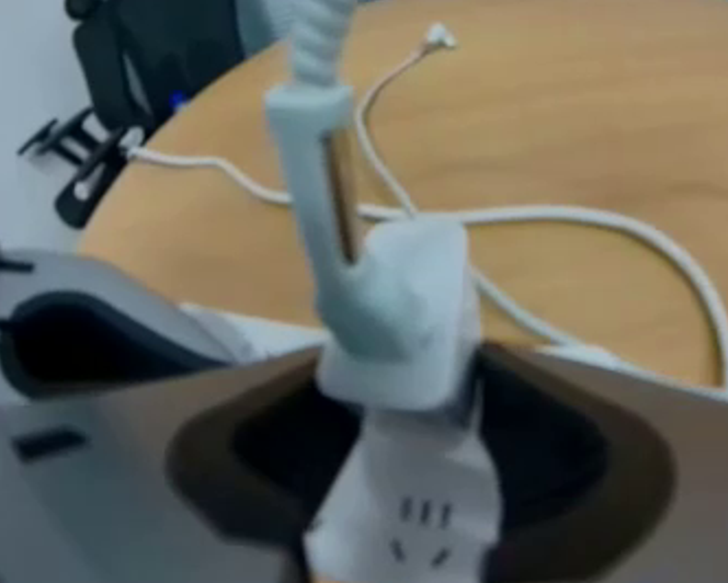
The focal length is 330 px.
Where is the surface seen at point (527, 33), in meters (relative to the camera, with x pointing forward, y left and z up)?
(0.266, -0.183, 0.284)

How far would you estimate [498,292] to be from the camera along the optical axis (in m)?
0.15

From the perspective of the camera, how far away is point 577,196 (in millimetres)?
162

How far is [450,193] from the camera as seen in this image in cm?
19.5

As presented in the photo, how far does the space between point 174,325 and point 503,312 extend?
14.1 centimetres

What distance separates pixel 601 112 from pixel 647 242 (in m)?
0.12

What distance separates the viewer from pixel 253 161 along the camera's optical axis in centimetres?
28.8

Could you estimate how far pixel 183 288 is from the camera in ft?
0.76

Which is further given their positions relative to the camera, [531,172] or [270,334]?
[531,172]

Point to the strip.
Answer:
[411,520]

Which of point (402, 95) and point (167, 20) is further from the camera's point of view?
point (167, 20)

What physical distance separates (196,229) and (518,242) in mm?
243

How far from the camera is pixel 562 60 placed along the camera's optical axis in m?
0.22

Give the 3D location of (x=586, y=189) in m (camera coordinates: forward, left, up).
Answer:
(0.162, -0.132, 0.054)

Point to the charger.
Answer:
[400, 305]

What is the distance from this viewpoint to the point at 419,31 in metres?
0.34

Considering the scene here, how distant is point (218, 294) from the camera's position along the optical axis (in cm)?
21.7

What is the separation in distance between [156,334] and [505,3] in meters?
0.55

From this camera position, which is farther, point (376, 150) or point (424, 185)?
point (376, 150)
